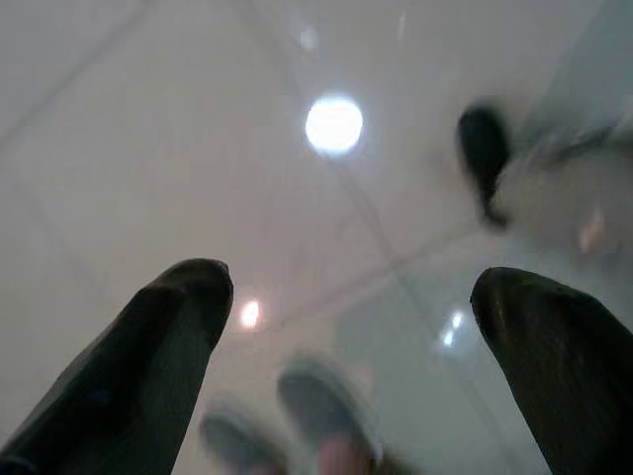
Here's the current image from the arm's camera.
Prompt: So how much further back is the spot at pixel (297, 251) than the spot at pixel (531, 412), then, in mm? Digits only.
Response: 600

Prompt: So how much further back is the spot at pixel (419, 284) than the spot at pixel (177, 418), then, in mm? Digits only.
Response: 571

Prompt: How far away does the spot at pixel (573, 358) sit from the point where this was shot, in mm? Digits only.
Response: 65

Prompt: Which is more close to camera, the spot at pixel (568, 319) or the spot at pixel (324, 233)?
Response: spot at pixel (568, 319)

